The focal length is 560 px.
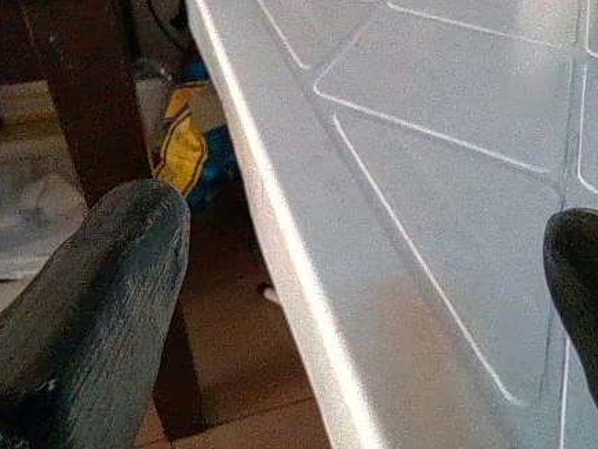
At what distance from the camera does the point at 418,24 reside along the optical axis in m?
0.273

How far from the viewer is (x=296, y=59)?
24.2 cm

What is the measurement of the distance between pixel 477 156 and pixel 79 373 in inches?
6.16

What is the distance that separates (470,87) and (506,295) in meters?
0.113

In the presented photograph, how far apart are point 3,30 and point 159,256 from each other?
0.350 meters

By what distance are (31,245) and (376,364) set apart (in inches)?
29.70

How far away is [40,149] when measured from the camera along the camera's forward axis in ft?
2.942

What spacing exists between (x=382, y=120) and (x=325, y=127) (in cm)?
2.2

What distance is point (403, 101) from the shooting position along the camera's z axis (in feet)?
0.705

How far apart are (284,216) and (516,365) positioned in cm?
7.9

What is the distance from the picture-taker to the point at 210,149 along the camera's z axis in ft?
2.500

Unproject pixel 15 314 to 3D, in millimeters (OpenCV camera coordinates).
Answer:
(-33, 10, 67)

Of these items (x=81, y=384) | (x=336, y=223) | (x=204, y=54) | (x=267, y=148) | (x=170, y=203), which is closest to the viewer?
(x=81, y=384)

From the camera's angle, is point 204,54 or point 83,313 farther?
point 204,54

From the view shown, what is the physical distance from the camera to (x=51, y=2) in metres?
0.355

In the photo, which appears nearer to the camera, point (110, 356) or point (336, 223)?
point (110, 356)

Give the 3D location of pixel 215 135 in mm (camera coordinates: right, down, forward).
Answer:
(-114, -123, 753)

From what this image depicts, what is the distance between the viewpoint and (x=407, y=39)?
0.259 m

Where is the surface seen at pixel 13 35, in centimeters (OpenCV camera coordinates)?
(-19.0, -12.7, 36.5)

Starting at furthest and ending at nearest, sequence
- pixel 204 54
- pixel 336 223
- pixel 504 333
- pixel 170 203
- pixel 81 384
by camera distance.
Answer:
pixel 204 54, pixel 336 223, pixel 504 333, pixel 170 203, pixel 81 384

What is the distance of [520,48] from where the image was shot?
25.3 cm

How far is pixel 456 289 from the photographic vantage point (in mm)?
143

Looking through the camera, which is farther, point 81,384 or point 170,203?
point 170,203
